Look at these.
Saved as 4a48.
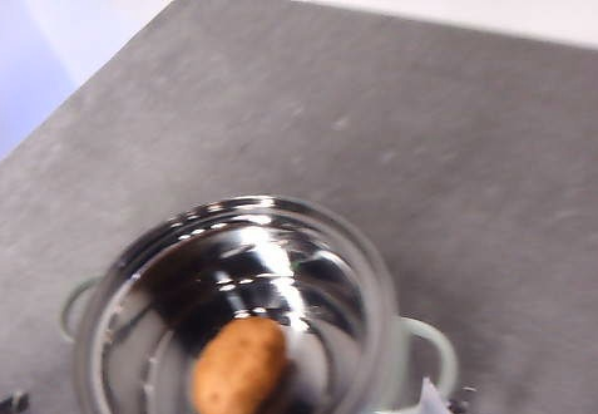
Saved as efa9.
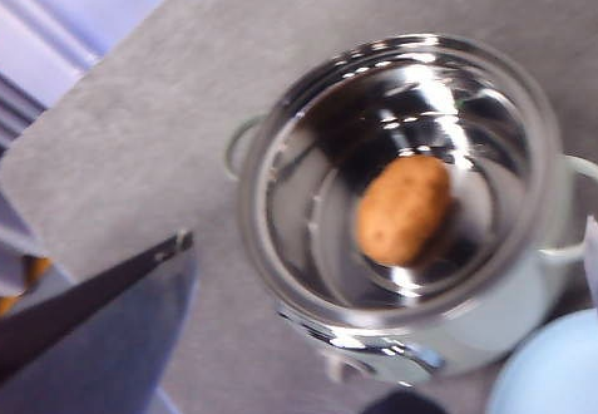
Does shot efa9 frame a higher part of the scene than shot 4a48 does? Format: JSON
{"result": "no"}
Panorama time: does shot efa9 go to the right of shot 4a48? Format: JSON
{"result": "no"}
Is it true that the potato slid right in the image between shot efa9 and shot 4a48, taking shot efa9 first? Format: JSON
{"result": "no"}
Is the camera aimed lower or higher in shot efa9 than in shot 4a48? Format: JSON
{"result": "lower"}
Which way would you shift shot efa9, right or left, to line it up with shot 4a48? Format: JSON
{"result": "left"}
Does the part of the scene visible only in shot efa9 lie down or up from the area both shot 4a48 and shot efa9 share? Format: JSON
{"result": "down"}
